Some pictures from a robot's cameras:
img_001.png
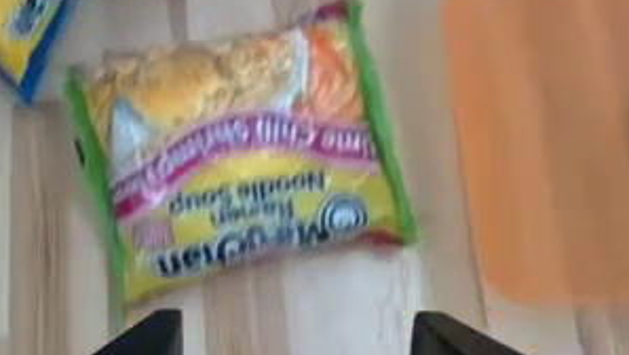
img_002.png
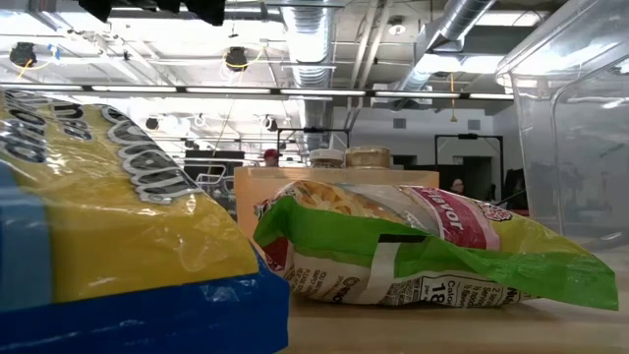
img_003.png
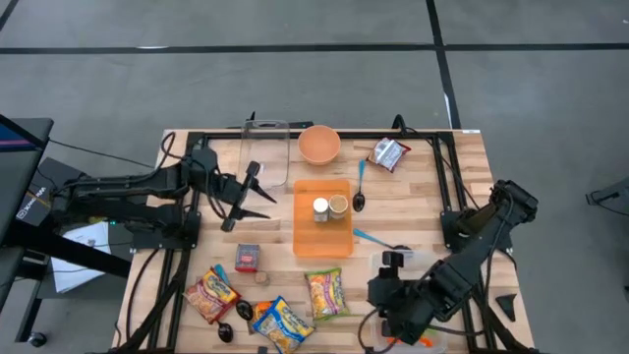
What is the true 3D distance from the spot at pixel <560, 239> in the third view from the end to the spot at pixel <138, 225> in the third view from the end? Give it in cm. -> The distance separating the spot at pixel <560, 239> in the third view from the end and the spot at pixel <138, 225> in the third view from the end is roughly 20.8 cm.
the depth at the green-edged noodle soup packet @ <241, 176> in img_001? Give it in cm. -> The scene depth at the green-edged noodle soup packet @ <241, 176> in img_001 is 29.2 cm.
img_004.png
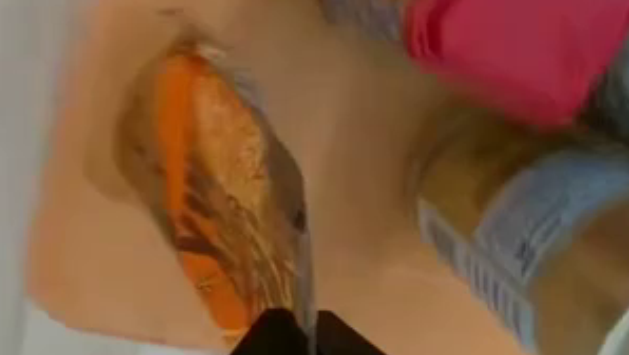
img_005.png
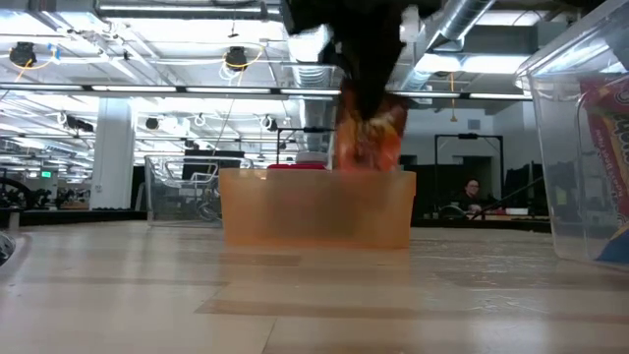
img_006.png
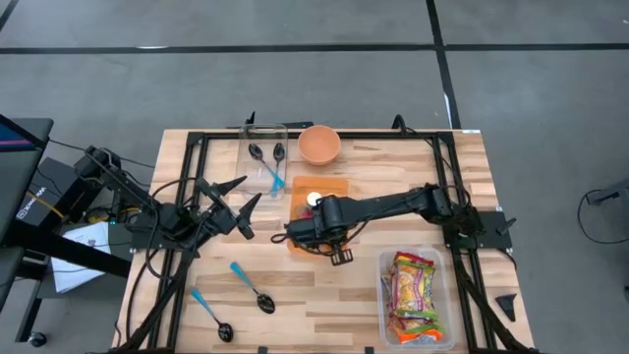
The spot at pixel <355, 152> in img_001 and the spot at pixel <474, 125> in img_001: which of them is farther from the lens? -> As for the spot at pixel <355, 152> in img_001 and the spot at pixel <474, 125> in img_001, the farther away is the spot at pixel <474, 125> in img_001.
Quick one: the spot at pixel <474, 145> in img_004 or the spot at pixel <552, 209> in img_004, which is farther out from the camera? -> Between the spot at pixel <552, 209> in img_004 and the spot at pixel <474, 145> in img_004, the object deeper in the scene is the spot at pixel <474, 145> in img_004.
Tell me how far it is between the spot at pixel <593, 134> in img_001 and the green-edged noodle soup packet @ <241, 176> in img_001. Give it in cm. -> The spot at pixel <593, 134> in img_001 and the green-edged noodle soup packet @ <241, 176> in img_001 are 19.5 cm apart.
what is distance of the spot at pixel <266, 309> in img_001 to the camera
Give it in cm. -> The distance between the camera and the spot at pixel <266, 309> in img_001 comes out to 31.7 cm.
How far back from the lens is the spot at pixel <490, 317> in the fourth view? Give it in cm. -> From where the picture was taken, the spot at pixel <490, 317> in the fourth view is about 28.9 cm away.
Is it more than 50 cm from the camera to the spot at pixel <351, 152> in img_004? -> No
